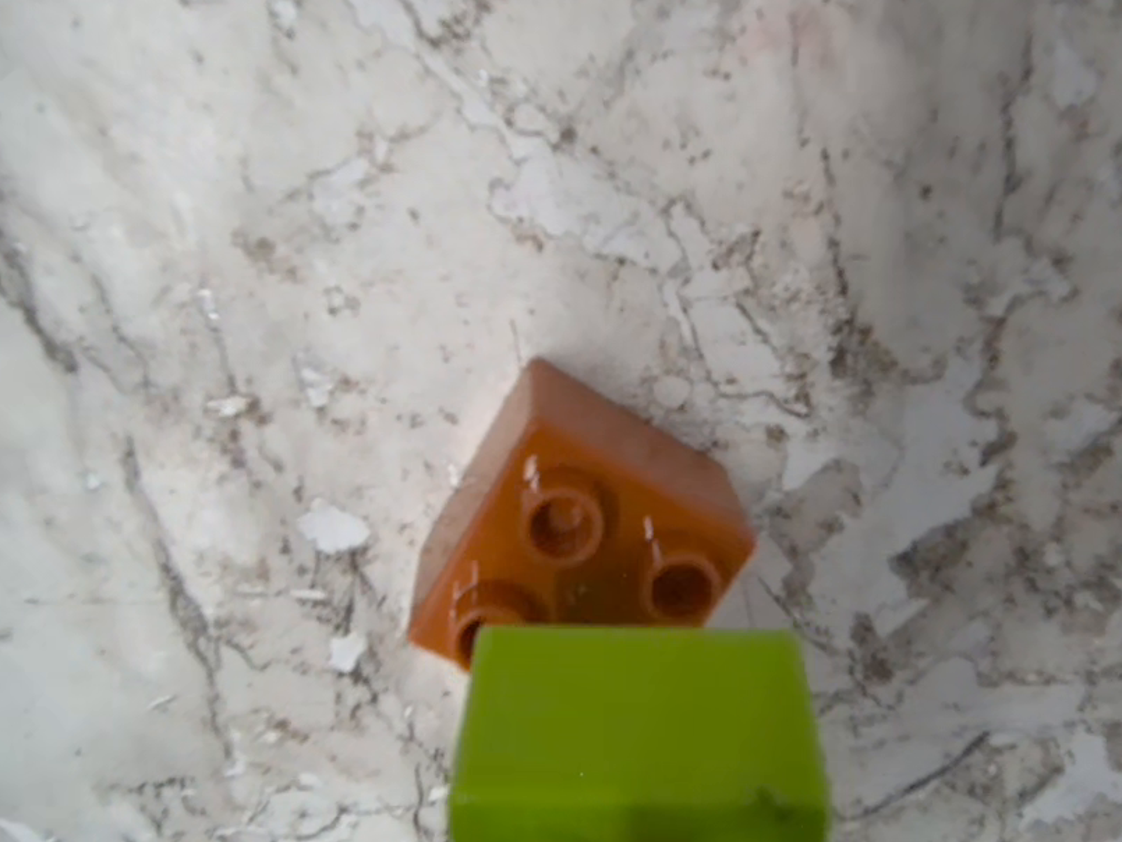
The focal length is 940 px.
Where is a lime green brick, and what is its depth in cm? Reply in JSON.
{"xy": [636, 807], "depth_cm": 7.1}
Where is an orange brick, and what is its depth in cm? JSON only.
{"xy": [590, 529], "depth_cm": 10.6}
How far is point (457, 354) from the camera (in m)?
0.121
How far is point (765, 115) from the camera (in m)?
0.115
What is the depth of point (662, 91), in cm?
11.3
